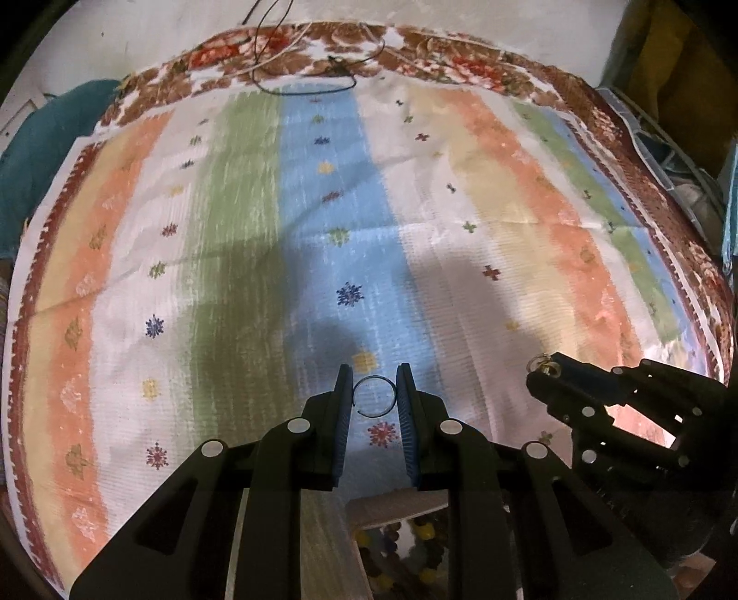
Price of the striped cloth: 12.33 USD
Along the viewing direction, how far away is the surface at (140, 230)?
~23.8 cm
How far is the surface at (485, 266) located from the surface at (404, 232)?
~8.8 cm
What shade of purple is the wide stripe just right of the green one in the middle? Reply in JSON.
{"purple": false, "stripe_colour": "light blue"}
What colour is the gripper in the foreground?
The gripper is black.
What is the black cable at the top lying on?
The floral fabric and the striped cloth.
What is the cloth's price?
The striped cloth costs 12.33 USD.
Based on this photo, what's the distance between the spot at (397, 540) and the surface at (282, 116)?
~52.0 cm
